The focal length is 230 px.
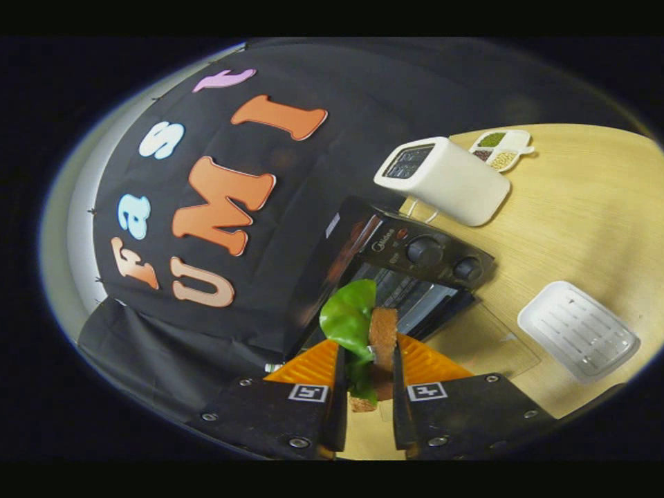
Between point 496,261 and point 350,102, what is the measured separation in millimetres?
602

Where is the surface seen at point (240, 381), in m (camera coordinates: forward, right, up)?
(0.073, -0.041, -0.061)

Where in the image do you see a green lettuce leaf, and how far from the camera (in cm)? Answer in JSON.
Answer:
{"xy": [348, 315], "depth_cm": 13.5}

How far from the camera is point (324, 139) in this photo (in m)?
0.573

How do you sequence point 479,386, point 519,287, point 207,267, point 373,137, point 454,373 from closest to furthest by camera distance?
point 479,386 → point 454,373 → point 519,287 → point 373,137 → point 207,267

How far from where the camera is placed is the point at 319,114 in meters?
0.540

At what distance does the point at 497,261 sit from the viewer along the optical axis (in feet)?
0.775

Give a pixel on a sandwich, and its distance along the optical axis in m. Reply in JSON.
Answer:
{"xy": [382, 333], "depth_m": 0.122}

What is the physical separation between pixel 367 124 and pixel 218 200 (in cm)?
51.4

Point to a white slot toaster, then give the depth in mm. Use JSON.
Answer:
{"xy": [447, 178], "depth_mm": 263}

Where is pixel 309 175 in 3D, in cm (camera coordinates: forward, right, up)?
(62.3, -7.1, 24.3)

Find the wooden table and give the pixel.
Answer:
(597,214)

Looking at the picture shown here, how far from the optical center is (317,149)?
58.7 cm

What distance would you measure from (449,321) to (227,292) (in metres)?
0.786

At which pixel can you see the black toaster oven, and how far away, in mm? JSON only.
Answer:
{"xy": [397, 259], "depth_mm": 227}

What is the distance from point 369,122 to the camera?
0.550 metres

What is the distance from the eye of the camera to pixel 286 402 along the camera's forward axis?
0.061 m

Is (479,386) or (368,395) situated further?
(368,395)

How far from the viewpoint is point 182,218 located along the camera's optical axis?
0.649 metres

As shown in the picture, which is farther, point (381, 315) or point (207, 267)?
point (207, 267)

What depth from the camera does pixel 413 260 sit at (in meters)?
0.223

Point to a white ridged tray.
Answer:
(576,331)

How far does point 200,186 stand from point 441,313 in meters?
0.744
